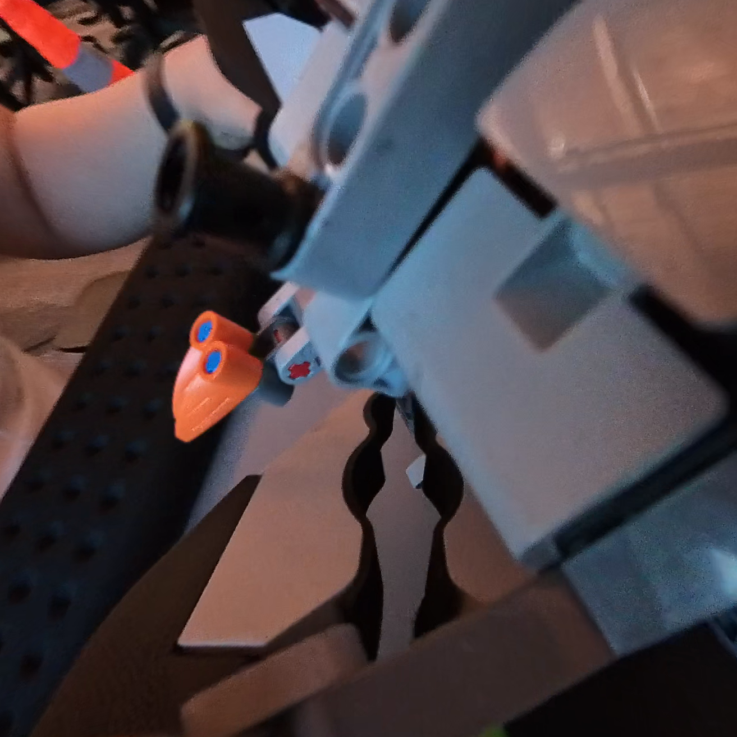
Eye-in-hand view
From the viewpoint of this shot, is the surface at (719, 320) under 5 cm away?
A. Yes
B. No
A. Yes
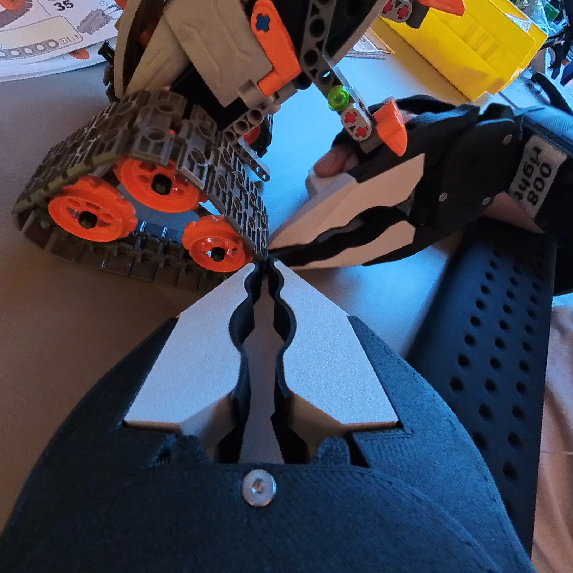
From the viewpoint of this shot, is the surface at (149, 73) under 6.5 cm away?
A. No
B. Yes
A. No
